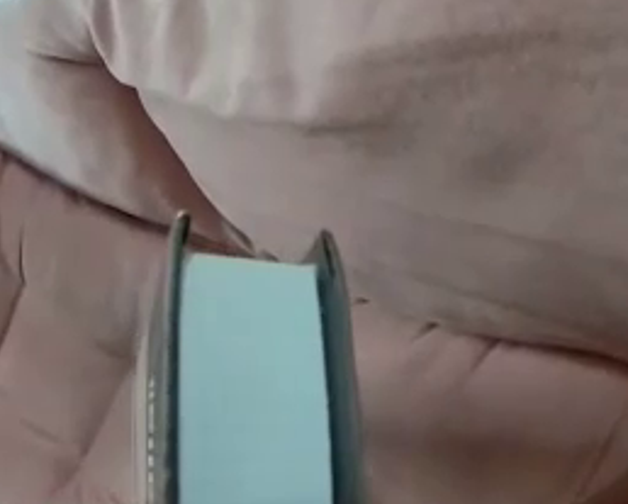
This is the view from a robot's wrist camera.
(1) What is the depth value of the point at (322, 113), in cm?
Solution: roughly 10.3cm
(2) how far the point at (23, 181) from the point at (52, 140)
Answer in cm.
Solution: roughly 9.4cm
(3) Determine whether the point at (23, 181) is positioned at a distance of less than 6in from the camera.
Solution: no
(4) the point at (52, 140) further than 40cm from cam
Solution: no
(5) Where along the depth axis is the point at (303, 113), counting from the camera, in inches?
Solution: roughly 4.2in
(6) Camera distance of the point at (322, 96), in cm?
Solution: roughly 10.0cm
